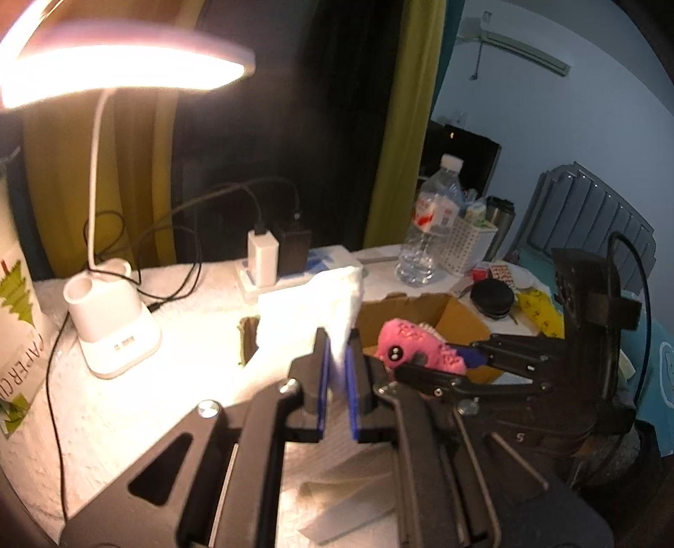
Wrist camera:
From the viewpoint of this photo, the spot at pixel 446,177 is 33.8 cm away.
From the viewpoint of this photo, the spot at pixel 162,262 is 43.7 cm away.
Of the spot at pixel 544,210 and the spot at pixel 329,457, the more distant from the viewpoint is the spot at pixel 544,210.
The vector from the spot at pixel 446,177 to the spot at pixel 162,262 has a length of 53.5 cm.
